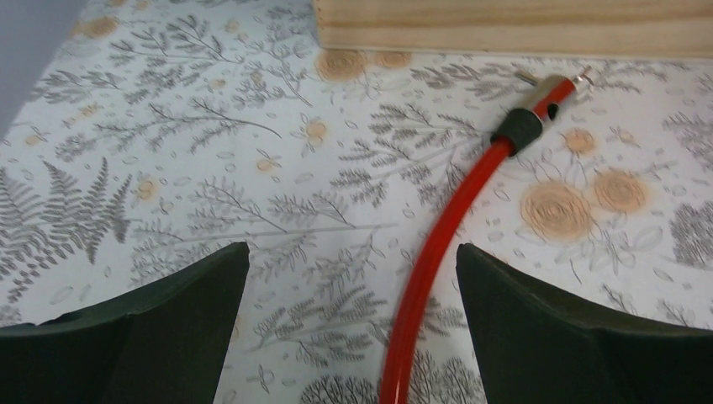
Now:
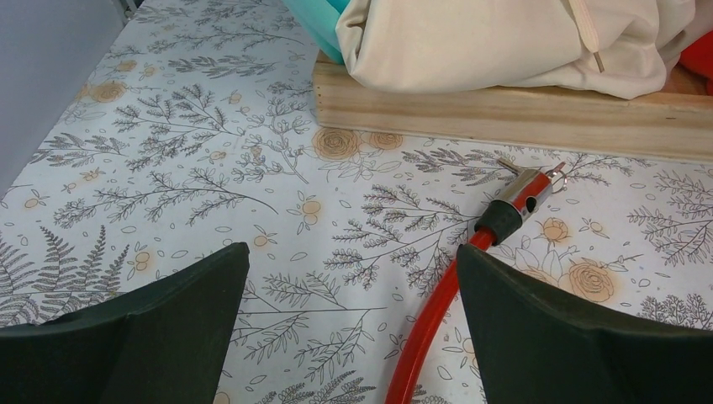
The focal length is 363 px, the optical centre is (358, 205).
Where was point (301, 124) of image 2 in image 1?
[303, 48]
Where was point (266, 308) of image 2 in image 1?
[273, 229]
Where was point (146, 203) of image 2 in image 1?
[147, 134]
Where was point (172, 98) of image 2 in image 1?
[167, 30]
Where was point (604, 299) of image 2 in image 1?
[633, 209]
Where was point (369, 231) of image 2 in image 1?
[377, 150]
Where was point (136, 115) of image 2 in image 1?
[131, 49]
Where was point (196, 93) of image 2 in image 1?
[191, 23]
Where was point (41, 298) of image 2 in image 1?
[50, 228]
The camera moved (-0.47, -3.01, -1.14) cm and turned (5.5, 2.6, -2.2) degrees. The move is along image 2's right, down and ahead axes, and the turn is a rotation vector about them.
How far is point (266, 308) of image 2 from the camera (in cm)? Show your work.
In image 1: (273, 229)
Lens distortion: small
With the camera's turn undone = (273, 229) rotated by (-5.5, -2.6, 2.2) degrees = (253, 261)
Disparity in y = 261 - 308 = -47 px
Pixels from centre = 261 - 205 = 56 px
Depth = (focal length * move down - pixels from centre * move ahead) / disparity = (363 * (-3.01) - 56 * (-1.14)) / (-47) = (-1092.63 - (-63.84)) / (-47) = -1028.79 / (-47) = 21.9 cm
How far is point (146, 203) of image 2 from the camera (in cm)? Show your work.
In image 1: (147, 134)
Lens distortion: small
With the camera's turn undone = (147, 134) rotated by (-5.5, -2.6, 2.2) degrees = (130, 160)
Disparity in y = 160 - 203 = -43 px
Pixels from centre = 160 - 205 = -45 px
Depth = (focal length * move down - pixels from centre * move ahead) / disparity = (363 * (-3.01) - (-45) * (-1.14)) / (-43) = (-1092.63 - 51.3) / (-43) = -1143.93 / (-43) = 26.6 cm
